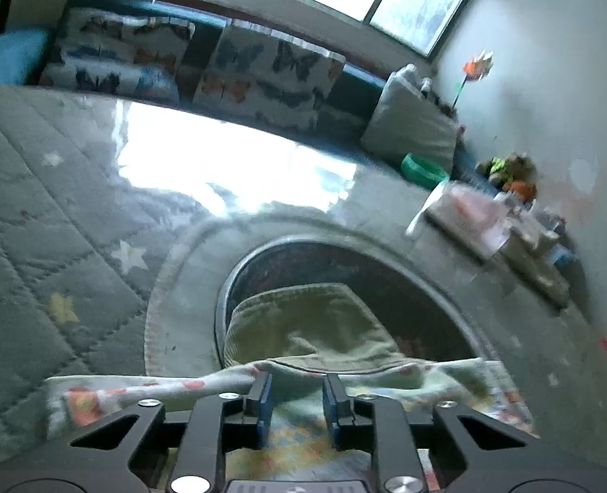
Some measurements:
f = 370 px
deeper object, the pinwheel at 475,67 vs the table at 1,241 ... The pinwheel.
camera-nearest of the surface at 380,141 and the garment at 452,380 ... The garment at 452,380.
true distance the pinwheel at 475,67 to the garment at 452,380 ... 236.2cm.
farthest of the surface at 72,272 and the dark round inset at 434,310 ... The dark round inset at 434,310.
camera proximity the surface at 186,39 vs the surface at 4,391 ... The surface at 4,391.
